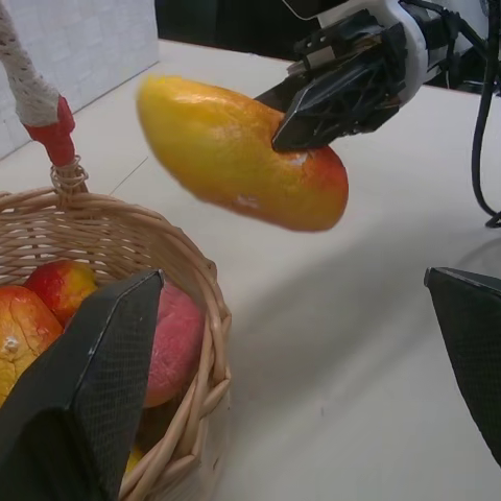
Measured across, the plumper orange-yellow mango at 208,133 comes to 0.05 m.
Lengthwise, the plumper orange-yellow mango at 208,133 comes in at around 0.10 m.
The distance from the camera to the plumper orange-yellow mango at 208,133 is 0.17 m.
